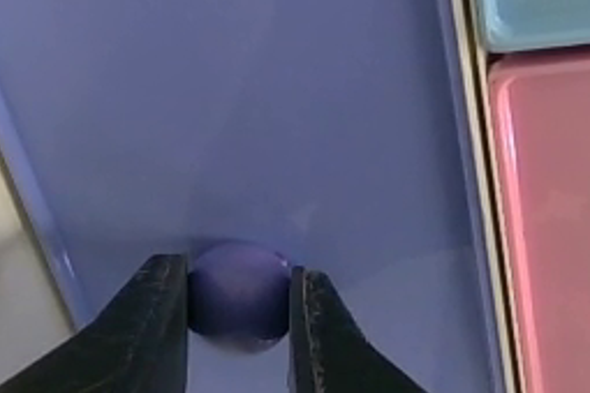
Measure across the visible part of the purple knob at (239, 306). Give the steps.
Actual size ≈ 1.7 cm
Opposite edges: (239, 243), (239, 350)
Apparent size = 350 - 243 = 107 px
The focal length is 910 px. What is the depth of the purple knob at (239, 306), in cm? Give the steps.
Depth = focal length · actual size / apparent size = 910 · 1.7 / 107 = 14.5 cm
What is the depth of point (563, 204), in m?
0.131
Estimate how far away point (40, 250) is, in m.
0.154
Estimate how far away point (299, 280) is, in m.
0.133
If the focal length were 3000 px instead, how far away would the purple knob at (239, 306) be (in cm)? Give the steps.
Depth = focal length · actual size / apparent size = 3000 · 1.7 / 107 = 47.7 cm
